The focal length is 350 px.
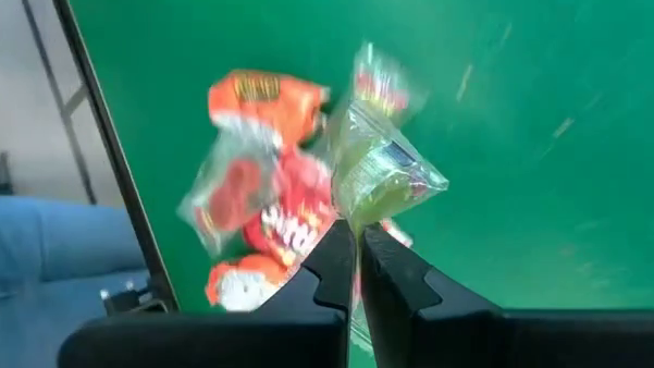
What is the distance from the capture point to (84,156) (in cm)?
185.1

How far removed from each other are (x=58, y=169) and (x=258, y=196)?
7.730 feet

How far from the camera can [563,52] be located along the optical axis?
0.433 ft

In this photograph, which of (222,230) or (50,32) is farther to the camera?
(50,32)

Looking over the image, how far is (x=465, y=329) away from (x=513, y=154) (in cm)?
12.3

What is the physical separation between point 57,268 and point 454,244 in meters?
0.658

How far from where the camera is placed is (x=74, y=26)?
0.304m

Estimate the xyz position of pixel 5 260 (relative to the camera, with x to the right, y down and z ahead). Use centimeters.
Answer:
(-47.1, 11.3, 51.9)

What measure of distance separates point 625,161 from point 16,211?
736 millimetres

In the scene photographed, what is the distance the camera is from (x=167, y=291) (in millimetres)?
271

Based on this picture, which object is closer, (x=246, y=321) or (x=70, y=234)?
(x=246, y=321)

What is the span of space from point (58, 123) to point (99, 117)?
2.128 metres

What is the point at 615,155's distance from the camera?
0.419 ft

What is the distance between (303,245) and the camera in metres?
0.184

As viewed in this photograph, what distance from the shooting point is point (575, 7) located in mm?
128

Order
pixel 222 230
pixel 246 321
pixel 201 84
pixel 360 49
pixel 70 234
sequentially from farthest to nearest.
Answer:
pixel 70 234 > pixel 201 84 > pixel 222 230 > pixel 360 49 > pixel 246 321

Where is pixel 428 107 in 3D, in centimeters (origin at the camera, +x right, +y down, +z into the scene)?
(4.6, -3.5, 15.9)

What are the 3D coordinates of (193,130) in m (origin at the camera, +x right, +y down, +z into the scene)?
(-0.090, -0.036, 0.239)

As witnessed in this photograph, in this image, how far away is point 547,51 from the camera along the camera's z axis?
0.134 meters

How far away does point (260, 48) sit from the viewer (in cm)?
20.3

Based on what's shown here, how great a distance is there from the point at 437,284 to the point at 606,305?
0.371ft

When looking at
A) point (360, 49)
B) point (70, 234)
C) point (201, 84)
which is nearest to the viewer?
point (360, 49)
